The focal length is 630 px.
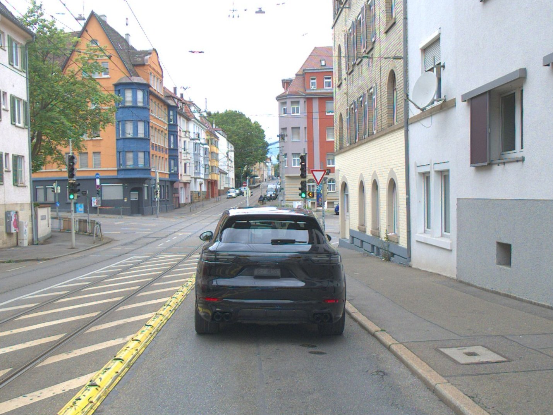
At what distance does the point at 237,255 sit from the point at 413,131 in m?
10.9

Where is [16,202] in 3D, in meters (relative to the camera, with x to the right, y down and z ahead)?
(-13.37, -0.26, 31.91)

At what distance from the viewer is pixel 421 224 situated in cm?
1680

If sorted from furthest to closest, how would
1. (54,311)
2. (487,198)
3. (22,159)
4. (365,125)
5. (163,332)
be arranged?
(22,159)
(365,125)
(487,198)
(54,311)
(163,332)

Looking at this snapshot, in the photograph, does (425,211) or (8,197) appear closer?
(425,211)

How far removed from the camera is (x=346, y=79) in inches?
1111

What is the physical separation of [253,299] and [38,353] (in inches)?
100

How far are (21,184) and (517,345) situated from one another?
30.9m

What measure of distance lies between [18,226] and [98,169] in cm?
4128

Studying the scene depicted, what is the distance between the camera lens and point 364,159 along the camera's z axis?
24.5 meters

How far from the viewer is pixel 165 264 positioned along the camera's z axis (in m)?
21.0

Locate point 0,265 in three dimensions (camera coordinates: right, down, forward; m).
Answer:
(-10.07, 2.02, 22.63)

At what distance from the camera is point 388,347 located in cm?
735

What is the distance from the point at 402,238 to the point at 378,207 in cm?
427

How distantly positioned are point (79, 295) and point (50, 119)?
26.7 m

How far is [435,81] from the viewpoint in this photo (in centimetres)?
1402

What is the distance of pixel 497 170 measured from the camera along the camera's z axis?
36.6ft

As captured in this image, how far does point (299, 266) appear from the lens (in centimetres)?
739

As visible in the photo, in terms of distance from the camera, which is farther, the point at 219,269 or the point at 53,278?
the point at 53,278

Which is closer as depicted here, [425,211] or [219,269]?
[219,269]

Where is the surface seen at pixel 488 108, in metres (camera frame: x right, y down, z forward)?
(3.87, -1.72, 11.52)

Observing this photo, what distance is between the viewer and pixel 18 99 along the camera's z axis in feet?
108

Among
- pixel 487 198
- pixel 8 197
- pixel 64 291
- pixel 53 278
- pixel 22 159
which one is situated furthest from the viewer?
pixel 22 159
